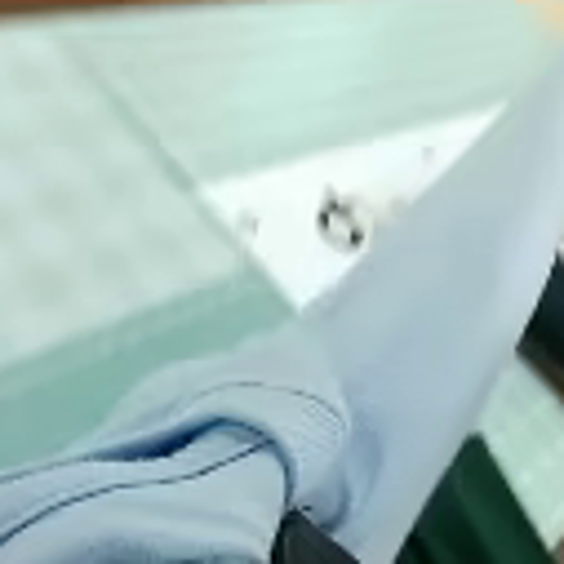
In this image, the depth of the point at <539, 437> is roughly 118.2 cm.
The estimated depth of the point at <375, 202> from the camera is 130.4 cm.
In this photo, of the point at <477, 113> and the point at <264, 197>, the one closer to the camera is the point at <264, 197>.
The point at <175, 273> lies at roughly 102.3 cm from the camera.
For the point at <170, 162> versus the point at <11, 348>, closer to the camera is the point at <11, 348>.
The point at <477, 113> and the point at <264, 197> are 55.2 cm apart.
